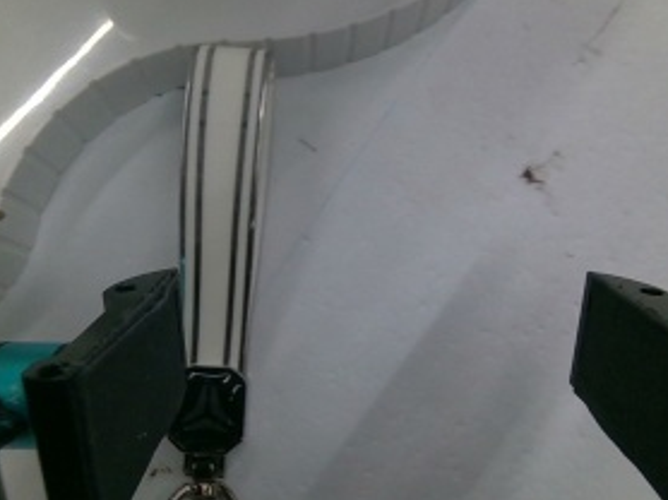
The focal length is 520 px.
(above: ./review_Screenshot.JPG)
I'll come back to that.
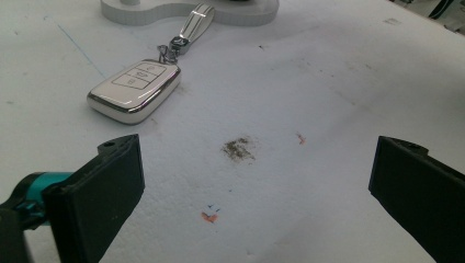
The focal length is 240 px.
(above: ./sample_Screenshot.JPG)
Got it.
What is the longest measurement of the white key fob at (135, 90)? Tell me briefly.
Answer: About 6.8 cm.
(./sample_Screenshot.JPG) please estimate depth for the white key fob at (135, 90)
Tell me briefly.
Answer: Depth: 16.8 cm.
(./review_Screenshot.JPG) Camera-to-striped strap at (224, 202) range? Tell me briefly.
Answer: Around 11.4 cm.
